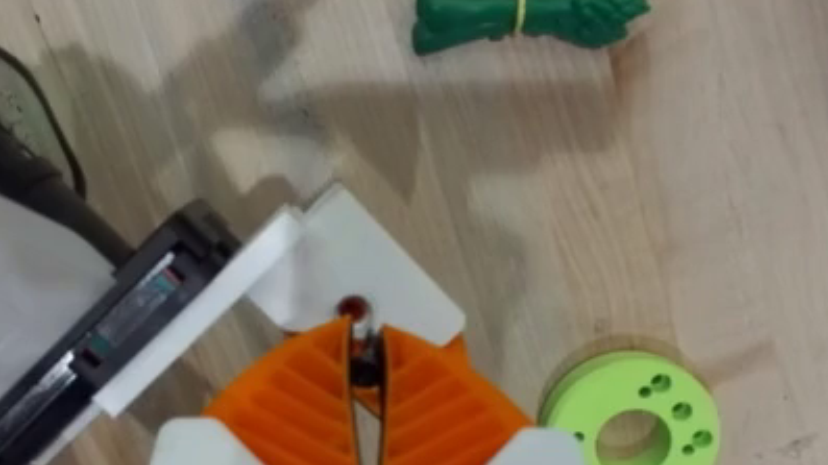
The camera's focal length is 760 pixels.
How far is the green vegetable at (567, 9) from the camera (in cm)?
32.2
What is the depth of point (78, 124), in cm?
37.1
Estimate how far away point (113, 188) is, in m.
0.38
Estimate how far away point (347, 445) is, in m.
0.16
